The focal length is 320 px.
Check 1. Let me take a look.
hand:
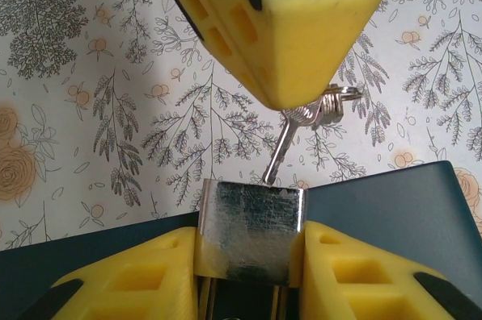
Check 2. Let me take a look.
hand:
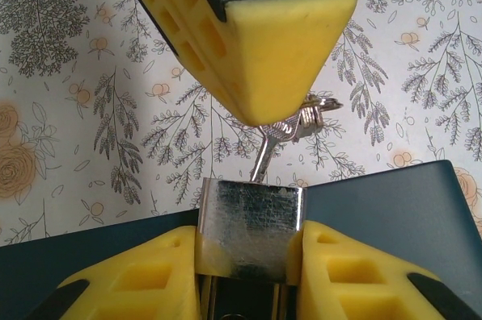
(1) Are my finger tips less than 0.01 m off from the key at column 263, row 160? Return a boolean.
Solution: False
